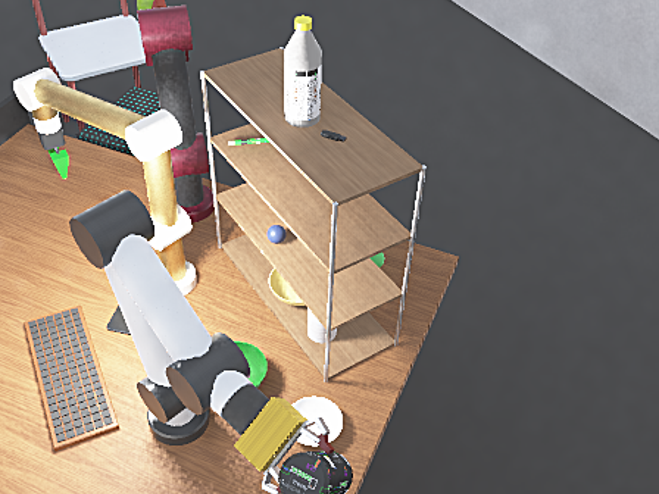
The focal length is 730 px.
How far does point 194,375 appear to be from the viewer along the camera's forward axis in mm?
1143

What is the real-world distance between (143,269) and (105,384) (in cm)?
47.4

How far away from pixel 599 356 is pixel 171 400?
1.80 metres

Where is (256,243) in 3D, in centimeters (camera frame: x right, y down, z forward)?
(-16.3, -0.8, 162.8)

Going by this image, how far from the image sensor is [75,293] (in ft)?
5.69

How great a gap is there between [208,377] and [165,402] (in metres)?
0.25

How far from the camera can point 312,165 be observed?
1.30 metres

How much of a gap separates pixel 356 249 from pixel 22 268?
35.63 inches

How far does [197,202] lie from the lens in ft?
6.30

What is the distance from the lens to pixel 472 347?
264.1 centimetres

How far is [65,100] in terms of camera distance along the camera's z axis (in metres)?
1.61

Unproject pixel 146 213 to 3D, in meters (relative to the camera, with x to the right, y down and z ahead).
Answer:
(-0.303, -0.054, 1.198)

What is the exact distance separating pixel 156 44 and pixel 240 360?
2.744ft

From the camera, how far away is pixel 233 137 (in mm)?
1632

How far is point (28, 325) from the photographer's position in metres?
1.64

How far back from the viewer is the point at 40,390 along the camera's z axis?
1517 mm

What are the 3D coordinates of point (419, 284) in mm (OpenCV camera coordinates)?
(221, 92, 1794)
